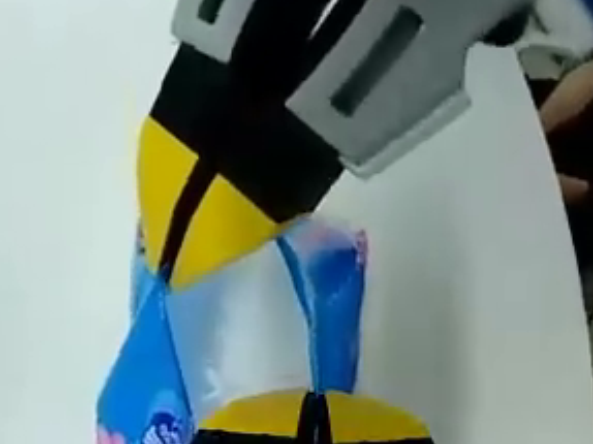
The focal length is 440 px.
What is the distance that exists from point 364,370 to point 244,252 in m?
0.146

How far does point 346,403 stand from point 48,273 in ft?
0.616

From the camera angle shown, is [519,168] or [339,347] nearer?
[339,347]

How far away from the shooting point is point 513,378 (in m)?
0.235

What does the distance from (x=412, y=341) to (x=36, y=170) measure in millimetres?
254

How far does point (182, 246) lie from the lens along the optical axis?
11.6 centimetres

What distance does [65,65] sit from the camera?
0.964 ft

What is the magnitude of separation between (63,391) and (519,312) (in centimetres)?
27.7

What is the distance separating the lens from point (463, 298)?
25.9cm

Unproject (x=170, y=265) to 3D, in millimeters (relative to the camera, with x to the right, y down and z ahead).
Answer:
(-37, 13, 125)

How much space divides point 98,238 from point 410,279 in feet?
0.610

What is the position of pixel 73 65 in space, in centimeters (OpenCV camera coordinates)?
(-17.8, -12.0, 29.6)

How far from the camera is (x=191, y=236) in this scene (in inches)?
4.43

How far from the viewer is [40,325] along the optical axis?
198 mm

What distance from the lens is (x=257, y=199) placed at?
0.100m

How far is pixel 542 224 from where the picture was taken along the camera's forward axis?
30.8cm

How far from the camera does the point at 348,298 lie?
0.140 metres

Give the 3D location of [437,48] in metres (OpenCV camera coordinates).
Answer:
(0.027, -0.034, 0.077)

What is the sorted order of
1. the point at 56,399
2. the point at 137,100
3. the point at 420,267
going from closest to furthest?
the point at 56,399 → the point at 420,267 → the point at 137,100

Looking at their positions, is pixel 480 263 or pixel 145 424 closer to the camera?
pixel 145 424

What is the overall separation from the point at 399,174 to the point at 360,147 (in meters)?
0.221

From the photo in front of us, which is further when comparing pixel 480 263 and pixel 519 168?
pixel 519 168

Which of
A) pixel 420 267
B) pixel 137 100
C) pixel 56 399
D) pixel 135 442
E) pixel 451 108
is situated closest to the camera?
pixel 451 108
